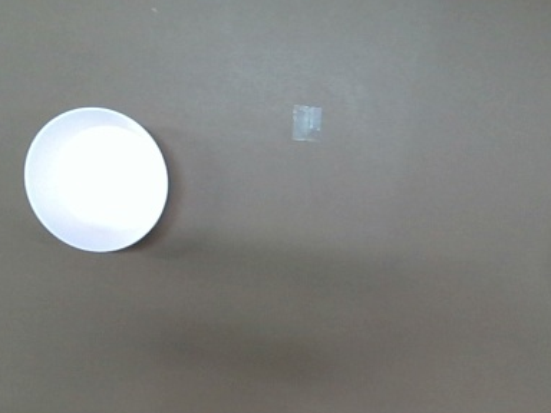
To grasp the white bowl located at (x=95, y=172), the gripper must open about 12 cm.
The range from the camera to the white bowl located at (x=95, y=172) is 50 cm.
